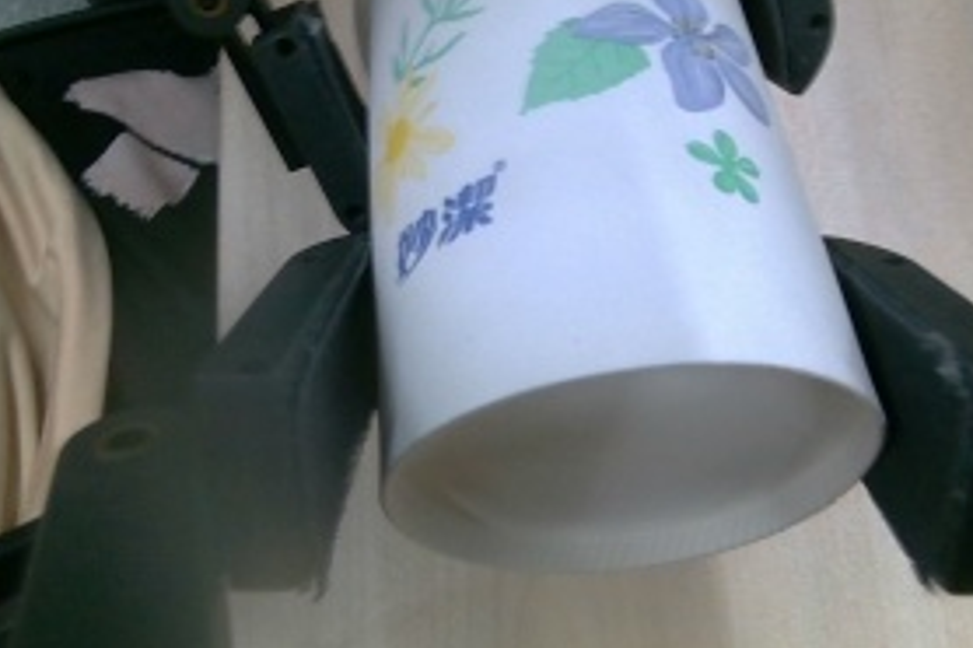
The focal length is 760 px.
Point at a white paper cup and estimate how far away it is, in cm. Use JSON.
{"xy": [631, 411], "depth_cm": 6.1}
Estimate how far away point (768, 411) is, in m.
0.065
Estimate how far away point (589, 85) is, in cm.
6.9
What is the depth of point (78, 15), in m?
0.415
